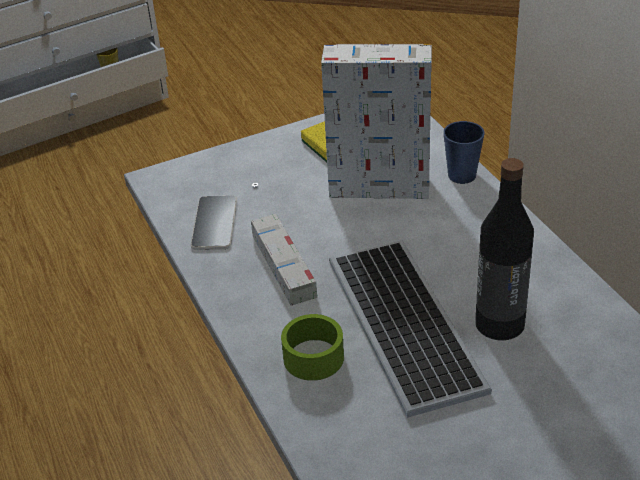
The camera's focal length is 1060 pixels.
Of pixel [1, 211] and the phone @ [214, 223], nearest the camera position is the phone @ [214, 223].
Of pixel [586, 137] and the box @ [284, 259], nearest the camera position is the box @ [284, 259].
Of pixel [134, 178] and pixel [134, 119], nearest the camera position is pixel [134, 178].
